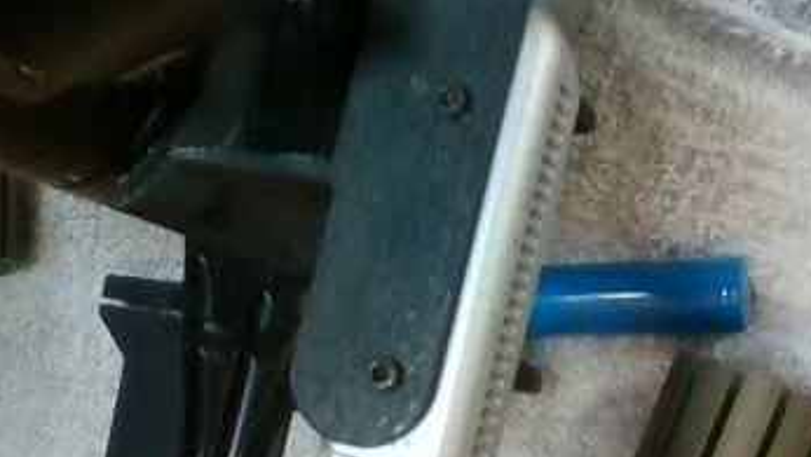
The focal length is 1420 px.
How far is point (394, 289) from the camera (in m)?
0.222
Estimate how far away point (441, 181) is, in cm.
22.3
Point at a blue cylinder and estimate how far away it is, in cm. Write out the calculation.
Position in the image: (662, 296)
Edge pixels: (638, 264), (639, 335)
Apparent size = √((639 - 638)² + (335 - 264)²) = 71 px
Real size ≈ 1.7 cm
Distance = focal length × real size / apparent size = 1420 × 1.7 / 71 = 34.0 cm
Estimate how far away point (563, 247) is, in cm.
37.0
